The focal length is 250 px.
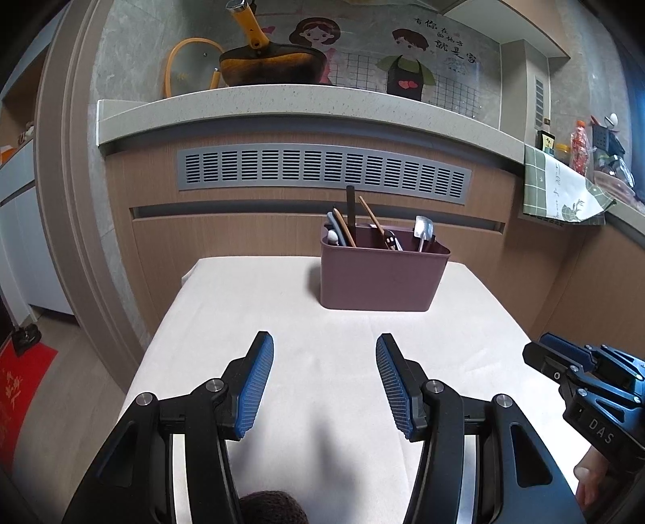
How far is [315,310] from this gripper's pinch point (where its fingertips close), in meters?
0.234

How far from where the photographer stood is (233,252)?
1.589 feet

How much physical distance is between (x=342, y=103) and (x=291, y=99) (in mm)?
84

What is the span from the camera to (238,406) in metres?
0.068

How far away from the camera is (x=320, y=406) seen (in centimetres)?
22.8

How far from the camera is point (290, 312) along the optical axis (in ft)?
1.166

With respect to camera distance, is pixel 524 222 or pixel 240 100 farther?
pixel 524 222

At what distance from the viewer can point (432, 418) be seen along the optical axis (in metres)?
0.063

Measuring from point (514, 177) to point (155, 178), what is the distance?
2.624 ft

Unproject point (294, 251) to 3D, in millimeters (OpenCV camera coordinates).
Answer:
(-57, -43, 497)

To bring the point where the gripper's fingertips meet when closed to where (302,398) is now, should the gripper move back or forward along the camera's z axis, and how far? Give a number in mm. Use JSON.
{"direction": "forward", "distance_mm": 106}

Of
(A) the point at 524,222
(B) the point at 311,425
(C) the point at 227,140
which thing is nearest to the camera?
(B) the point at 311,425

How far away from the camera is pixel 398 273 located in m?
0.334

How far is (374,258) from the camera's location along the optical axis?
32.1 cm

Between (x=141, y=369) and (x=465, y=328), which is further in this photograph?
(x=465, y=328)

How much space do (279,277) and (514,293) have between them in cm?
71.3

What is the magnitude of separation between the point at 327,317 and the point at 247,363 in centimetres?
26.6

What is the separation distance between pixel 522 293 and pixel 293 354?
76.6 centimetres

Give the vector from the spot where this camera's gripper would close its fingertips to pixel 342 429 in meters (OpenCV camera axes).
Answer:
(0.019, 0.117, 0.076)

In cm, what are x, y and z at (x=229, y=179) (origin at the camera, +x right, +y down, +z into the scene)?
(-17.1, -17.1, 41.1)

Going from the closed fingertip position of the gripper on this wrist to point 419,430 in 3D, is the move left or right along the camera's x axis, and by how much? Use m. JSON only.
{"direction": "right", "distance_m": 0.030}

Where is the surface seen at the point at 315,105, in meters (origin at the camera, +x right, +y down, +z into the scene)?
(-0.012, -0.273, 0.339)

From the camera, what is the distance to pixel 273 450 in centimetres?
18.1

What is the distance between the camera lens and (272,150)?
0.393 metres

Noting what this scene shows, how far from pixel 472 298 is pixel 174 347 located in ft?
1.641

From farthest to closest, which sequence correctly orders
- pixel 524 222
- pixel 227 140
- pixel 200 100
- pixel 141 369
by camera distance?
pixel 524 222 > pixel 227 140 > pixel 200 100 > pixel 141 369

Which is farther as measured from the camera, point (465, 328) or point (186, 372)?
point (465, 328)
